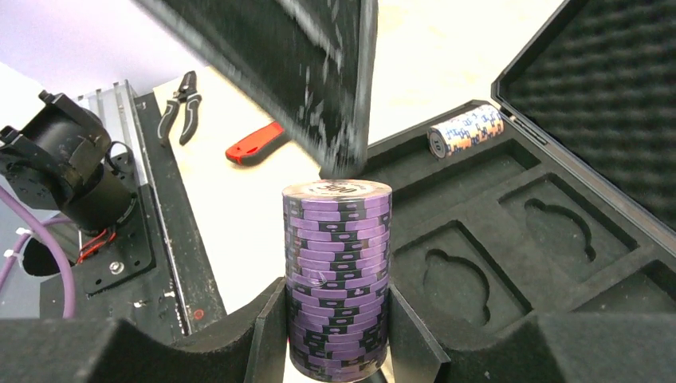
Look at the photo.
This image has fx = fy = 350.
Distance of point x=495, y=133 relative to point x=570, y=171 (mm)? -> 77
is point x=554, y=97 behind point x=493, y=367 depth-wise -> Yes.
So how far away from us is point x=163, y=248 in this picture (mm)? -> 382
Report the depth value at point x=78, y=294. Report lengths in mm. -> 353
